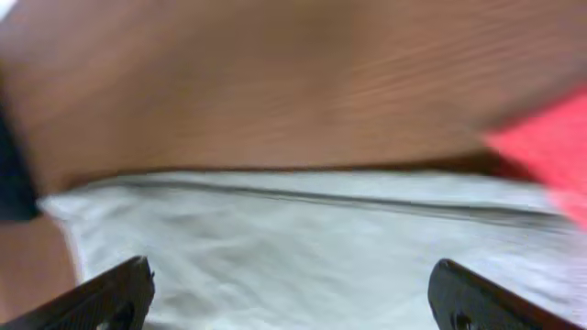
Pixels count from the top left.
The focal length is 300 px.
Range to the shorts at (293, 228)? Approximately 10.0 inches.
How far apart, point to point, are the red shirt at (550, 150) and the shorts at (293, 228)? Approximately 7.0 inches.
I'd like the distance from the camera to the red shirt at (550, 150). Approximately 6.2 inches.
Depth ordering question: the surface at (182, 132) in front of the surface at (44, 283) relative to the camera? Yep.
